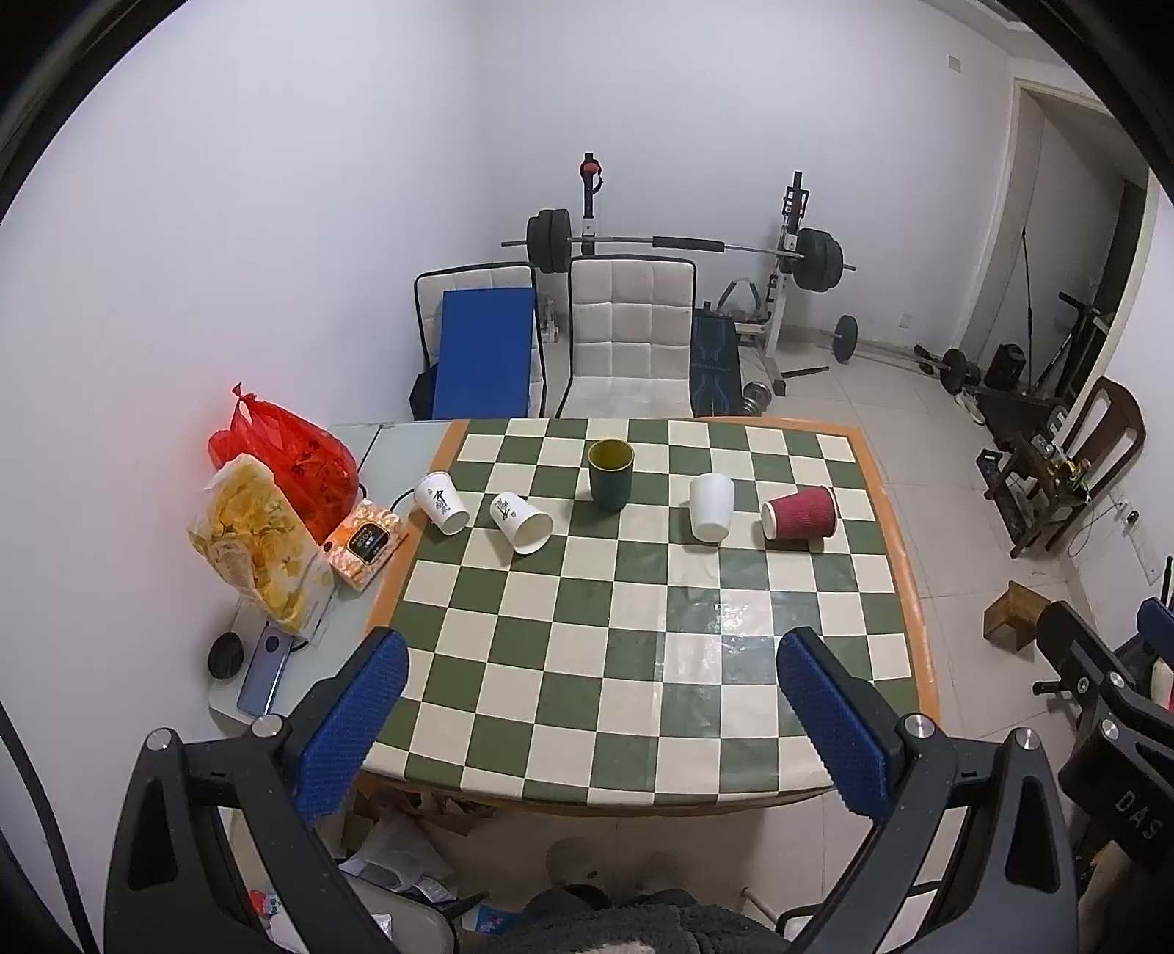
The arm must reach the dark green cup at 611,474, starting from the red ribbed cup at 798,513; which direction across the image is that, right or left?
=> left
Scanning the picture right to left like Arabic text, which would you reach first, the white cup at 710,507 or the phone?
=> the white cup
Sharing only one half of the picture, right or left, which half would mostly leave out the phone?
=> right
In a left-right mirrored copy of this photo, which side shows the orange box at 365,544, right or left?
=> right
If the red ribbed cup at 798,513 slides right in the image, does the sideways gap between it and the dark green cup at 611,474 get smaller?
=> no
